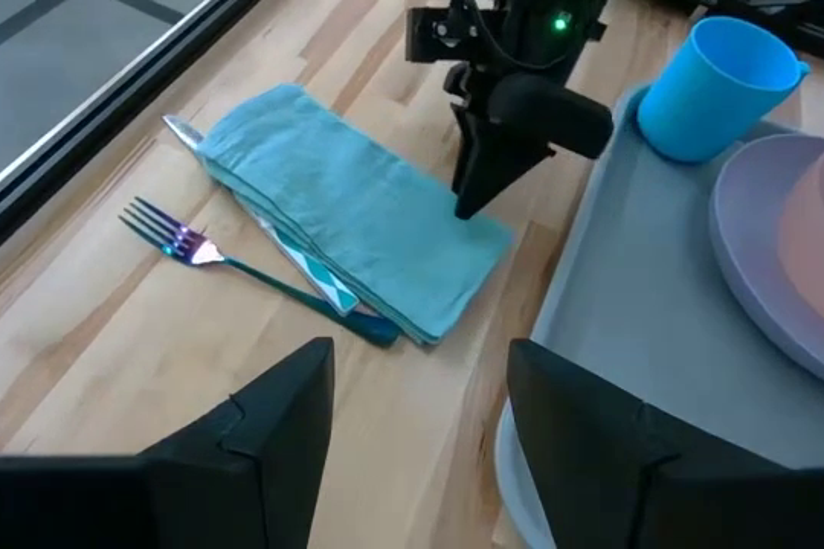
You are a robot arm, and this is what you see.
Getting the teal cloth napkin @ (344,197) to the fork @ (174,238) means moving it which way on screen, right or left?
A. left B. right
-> A. left
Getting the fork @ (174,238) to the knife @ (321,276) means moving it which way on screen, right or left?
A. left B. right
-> B. right
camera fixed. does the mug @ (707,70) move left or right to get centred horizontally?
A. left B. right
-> A. left
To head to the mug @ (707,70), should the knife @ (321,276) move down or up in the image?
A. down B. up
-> B. up
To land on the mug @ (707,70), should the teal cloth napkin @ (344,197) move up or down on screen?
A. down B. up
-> B. up
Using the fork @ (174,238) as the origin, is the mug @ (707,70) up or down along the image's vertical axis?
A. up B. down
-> A. up
